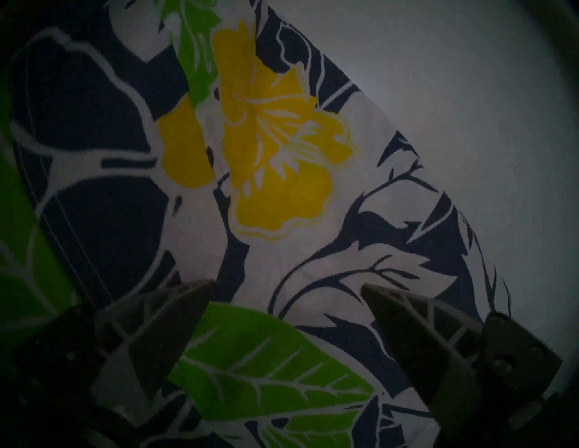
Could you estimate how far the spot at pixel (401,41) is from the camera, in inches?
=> about 8.0 in
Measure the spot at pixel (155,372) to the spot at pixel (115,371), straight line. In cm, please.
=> about 2.1 cm
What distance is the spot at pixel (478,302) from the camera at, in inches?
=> about 7.1 in
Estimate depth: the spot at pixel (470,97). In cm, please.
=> about 21.1 cm
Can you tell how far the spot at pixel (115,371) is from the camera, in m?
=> about 0.049 m
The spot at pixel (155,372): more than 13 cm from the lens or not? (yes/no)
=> no
